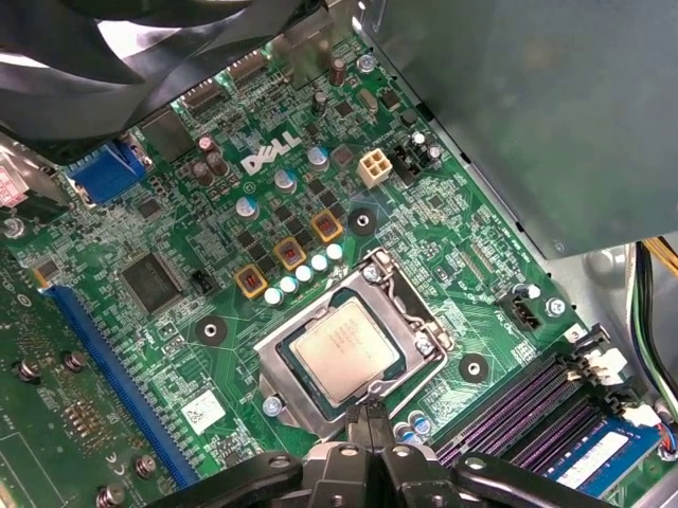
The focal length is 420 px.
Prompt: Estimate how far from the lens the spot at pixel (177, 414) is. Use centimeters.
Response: Depth: 16.1 cm.

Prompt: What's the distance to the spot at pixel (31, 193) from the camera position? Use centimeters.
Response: About 14.7 cm.

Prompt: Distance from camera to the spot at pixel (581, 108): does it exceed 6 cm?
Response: Yes

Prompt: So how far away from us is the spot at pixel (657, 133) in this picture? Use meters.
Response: 0.109 m from the camera.

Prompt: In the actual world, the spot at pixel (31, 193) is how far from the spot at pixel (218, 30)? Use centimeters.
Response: approx 8.9 cm

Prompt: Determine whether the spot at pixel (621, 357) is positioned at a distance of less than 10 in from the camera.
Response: Yes

